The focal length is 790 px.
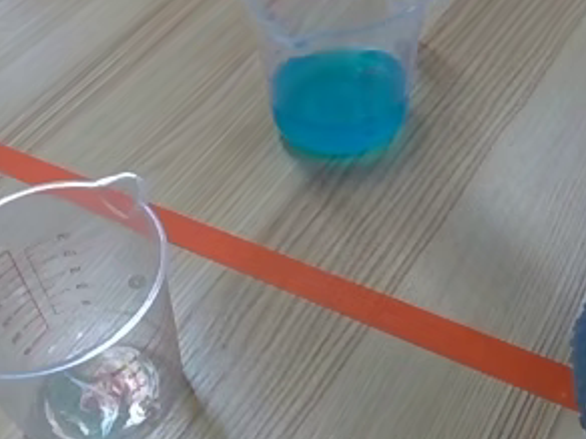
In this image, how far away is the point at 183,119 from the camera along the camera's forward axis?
1.597ft

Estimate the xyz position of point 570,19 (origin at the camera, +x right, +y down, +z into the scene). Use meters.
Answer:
(0.172, -0.124, 0.529)

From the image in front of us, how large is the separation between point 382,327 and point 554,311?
0.08 m

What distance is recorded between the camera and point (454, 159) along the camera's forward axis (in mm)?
442

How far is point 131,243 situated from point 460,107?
0.23 m

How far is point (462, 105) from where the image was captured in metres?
0.47

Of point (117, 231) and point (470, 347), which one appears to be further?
point (470, 347)

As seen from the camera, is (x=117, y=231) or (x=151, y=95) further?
(x=151, y=95)

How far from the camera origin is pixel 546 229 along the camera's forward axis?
1.314 ft

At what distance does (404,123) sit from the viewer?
458 millimetres

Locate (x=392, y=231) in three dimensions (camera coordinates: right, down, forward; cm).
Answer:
(4.9, 0.7, 40.6)

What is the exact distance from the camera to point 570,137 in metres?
0.45

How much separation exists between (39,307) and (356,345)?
143 mm

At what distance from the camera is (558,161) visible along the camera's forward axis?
435 millimetres

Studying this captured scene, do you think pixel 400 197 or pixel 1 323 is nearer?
pixel 1 323

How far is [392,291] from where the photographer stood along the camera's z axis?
14.87 inches

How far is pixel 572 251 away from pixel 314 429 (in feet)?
0.51

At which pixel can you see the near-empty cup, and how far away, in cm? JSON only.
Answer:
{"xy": [57, 319], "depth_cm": 35.0}
